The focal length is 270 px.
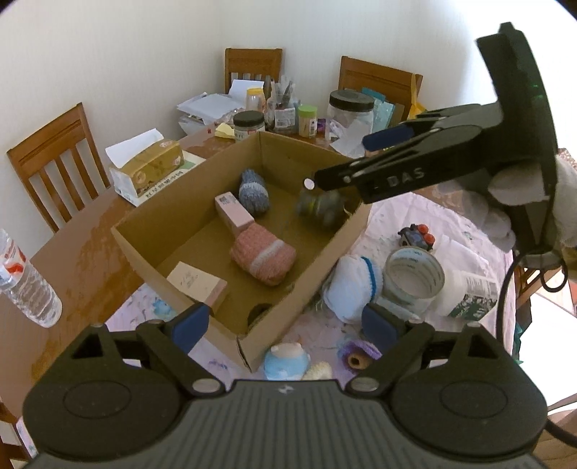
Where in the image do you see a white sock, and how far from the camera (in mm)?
(351, 285), 299 mm

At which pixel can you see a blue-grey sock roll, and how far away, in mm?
[255,193], 396 mm

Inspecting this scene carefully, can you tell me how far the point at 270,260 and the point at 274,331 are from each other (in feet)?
0.36

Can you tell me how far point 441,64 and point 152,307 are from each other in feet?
4.16

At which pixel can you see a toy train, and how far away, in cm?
(417, 234), 37.1 cm

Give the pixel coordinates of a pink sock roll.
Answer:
(263,258)

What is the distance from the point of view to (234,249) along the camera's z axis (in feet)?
1.17

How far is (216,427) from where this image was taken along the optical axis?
45 millimetres

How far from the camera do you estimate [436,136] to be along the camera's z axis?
138 mm

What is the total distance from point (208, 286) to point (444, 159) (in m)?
0.28

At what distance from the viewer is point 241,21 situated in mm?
1101

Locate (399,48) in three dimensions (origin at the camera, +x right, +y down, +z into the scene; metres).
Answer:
(0.488, -0.833, 0.853)

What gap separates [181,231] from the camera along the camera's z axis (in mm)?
381

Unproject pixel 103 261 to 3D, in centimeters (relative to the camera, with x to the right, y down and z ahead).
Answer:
(-30.9, 3.2, 38.0)

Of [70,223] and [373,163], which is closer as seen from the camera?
[373,163]

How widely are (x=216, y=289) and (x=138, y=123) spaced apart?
3.918 feet

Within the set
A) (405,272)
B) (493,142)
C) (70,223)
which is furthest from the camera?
(70,223)

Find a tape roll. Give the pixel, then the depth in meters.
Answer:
(412, 277), 0.354 meters

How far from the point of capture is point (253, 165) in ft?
1.49

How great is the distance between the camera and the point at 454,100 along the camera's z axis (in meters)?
0.87

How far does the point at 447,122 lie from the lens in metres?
0.15

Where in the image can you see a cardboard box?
(314, 259)

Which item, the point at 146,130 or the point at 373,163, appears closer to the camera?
the point at 373,163
